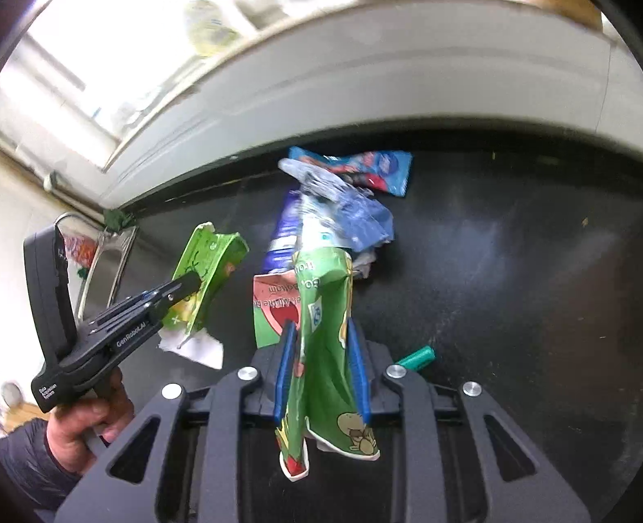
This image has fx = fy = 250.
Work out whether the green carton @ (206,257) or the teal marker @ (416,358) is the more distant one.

Looks like the green carton.

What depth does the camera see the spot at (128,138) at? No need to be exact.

It's roughly 315 mm from the lens.

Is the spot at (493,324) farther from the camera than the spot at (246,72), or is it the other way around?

The spot at (246,72) is more distant.

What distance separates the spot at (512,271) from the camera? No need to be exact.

Maybe 165 mm.

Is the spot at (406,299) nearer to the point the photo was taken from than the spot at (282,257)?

yes

